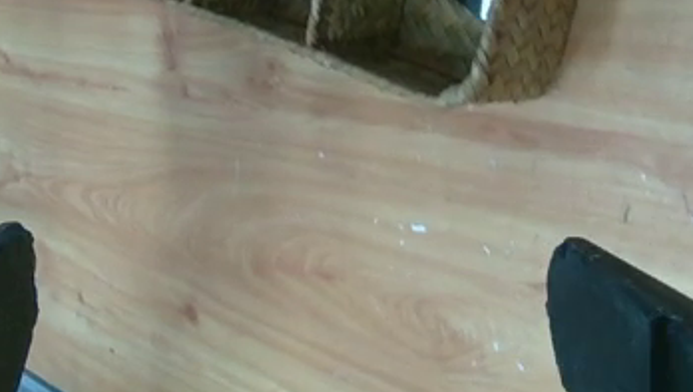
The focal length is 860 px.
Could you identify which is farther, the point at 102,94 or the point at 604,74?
the point at 102,94

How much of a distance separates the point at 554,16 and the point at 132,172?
1.090 ft

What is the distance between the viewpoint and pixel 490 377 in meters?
0.404

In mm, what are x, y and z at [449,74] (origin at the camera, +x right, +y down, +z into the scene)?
(45, -53, 373)

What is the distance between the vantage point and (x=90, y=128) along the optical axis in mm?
595

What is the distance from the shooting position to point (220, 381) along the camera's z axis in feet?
1.774

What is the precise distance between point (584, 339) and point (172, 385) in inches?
19.13

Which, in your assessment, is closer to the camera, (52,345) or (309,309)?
(309,309)

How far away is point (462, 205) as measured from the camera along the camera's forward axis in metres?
0.399

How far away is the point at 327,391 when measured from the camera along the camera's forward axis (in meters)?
0.478

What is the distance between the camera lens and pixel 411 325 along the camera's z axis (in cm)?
43.1

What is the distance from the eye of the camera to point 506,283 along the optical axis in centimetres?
39.0

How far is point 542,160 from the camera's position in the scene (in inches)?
14.48

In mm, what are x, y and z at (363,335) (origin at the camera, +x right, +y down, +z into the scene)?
(9, 72, 454)

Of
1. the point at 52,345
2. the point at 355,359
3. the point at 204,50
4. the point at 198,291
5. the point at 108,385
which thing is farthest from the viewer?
the point at 52,345

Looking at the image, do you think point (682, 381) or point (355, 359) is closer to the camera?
point (682, 381)

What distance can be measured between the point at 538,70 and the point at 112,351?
0.406 m

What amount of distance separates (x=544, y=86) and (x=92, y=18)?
35.0 centimetres

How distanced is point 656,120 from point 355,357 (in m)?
0.206

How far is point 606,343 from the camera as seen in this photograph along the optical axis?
0.116 metres

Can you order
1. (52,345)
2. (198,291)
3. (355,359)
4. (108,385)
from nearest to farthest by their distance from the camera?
(355,359) → (198,291) → (108,385) → (52,345)

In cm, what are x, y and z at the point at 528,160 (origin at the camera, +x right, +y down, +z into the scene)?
(7.9, -1.6, 37.3)

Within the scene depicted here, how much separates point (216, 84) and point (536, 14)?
235 millimetres
